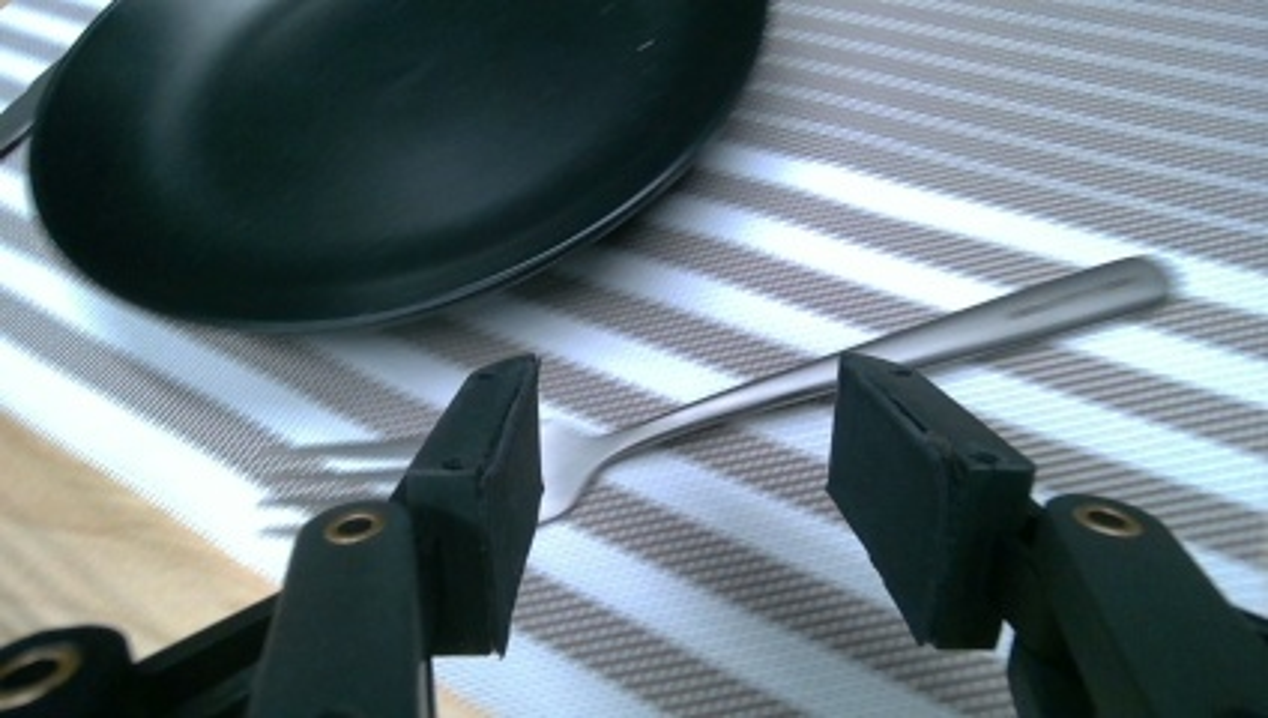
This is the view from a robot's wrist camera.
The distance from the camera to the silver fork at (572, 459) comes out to 0.140 m.
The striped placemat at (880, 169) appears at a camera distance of 0.168 m.
